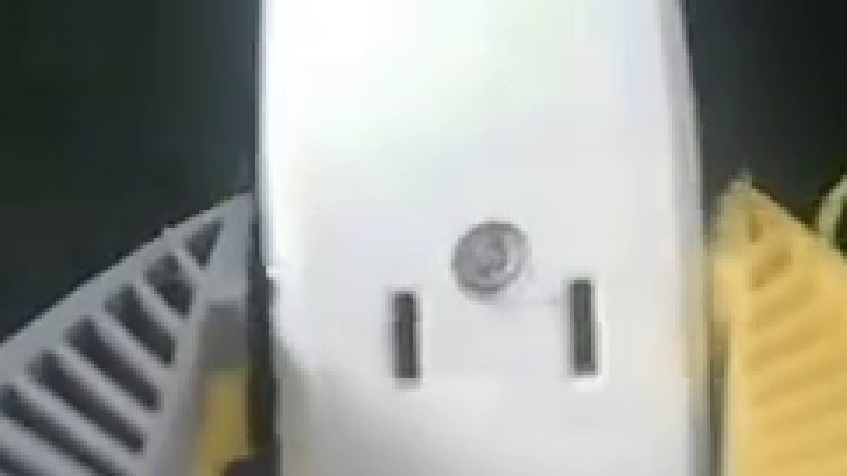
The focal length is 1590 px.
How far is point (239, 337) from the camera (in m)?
0.12
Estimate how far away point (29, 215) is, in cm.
15.8
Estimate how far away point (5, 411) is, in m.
0.10
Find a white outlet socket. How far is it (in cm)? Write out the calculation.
Pixel: (484, 47)
Edge pixels: (265, 216), (698, 187)
Span in pixels = √((698 - 265)² + (216 - 187)²) = 434 px
Real span ≈ 3.2 cm
Distance from the camera = focal length × real span / span in pixels = 1590 × 3.2 / 434 = 11.7 cm
